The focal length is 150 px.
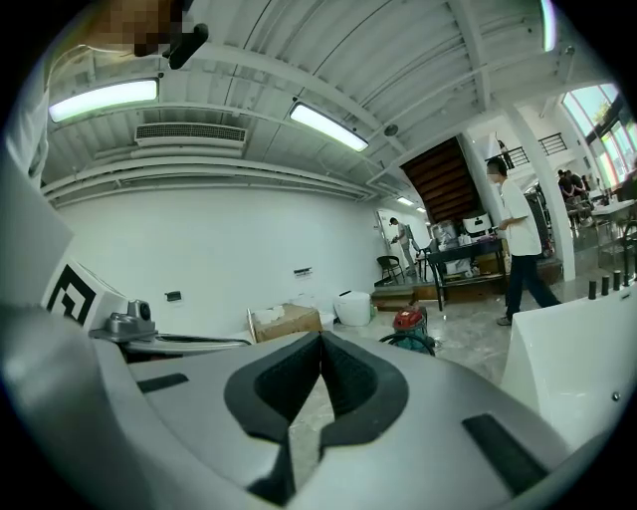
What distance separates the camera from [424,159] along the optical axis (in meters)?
2.46

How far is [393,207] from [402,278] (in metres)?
2.88

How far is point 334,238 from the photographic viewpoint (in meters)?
2.96

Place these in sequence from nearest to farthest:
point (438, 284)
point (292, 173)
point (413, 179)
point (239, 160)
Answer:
point (239, 160), point (438, 284), point (292, 173), point (413, 179)

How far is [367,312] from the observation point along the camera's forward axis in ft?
7.27

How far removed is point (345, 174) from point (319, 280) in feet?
7.58

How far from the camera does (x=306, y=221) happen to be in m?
2.63

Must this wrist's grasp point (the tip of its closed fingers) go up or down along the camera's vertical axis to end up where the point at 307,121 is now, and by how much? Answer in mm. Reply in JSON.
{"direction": "up", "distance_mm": 1478}

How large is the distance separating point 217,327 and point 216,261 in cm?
81.6

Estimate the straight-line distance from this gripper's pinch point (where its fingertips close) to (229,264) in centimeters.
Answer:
204.2

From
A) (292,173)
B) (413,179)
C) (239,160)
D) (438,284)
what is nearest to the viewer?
(239,160)

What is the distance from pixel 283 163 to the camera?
2294mm

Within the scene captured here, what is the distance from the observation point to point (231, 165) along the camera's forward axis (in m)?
1.67

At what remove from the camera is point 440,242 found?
2.79m

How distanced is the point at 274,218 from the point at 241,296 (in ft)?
4.13

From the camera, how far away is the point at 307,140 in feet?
6.22

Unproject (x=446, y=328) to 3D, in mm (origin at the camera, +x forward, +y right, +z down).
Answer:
(1349, 1458, 826)

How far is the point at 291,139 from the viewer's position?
181.6 centimetres

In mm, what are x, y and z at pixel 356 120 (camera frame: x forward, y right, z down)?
(1632, 500, -1902)

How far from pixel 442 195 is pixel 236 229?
14.548ft

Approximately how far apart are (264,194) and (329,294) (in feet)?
6.62

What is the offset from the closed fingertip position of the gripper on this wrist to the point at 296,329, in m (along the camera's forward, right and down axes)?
(1.123, -0.207, 0.576)

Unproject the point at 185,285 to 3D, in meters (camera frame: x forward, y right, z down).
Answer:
(1.411, -1.595, 0.334)

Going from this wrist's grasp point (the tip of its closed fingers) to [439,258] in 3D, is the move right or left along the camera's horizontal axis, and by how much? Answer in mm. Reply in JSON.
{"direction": "right", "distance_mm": 1636}

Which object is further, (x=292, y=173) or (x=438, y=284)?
(x=292, y=173)

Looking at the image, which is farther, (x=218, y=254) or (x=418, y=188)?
(x=418, y=188)
